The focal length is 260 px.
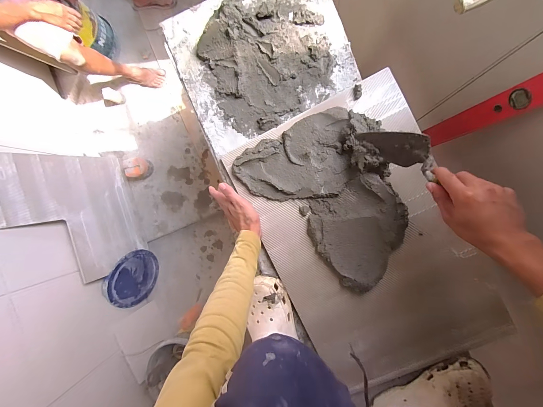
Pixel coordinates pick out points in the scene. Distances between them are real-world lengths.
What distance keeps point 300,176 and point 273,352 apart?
0.361 m

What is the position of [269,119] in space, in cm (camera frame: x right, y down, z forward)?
(-0.5, -18.1, 54.8)

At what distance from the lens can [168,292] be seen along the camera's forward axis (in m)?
1.458

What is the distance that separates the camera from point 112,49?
1553 mm

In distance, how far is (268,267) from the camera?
57.8 centimetres

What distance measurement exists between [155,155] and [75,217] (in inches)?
19.02

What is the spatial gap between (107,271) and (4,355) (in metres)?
0.410

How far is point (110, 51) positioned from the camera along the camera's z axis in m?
1.547

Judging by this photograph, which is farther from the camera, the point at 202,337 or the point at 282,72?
the point at 282,72

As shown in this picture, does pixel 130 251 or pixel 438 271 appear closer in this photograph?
pixel 438 271

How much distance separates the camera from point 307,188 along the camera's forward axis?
531mm

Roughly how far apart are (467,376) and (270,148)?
1.961ft

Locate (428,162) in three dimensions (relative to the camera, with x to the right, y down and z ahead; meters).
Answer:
(0.259, -0.068, 0.417)

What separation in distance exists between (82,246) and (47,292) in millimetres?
220

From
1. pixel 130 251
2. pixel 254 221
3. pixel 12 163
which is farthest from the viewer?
pixel 130 251

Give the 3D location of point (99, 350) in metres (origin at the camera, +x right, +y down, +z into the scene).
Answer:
(-0.757, 0.646, 1.162)

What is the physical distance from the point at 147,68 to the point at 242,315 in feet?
4.937

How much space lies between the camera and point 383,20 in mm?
757

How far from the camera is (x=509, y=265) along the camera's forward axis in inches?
12.83

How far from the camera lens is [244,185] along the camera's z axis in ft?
1.818

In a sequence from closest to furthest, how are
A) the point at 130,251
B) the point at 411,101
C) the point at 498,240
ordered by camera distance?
1. the point at 498,240
2. the point at 411,101
3. the point at 130,251

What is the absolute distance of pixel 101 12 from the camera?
1693 millimetres

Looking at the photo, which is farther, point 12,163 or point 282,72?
point 12,163
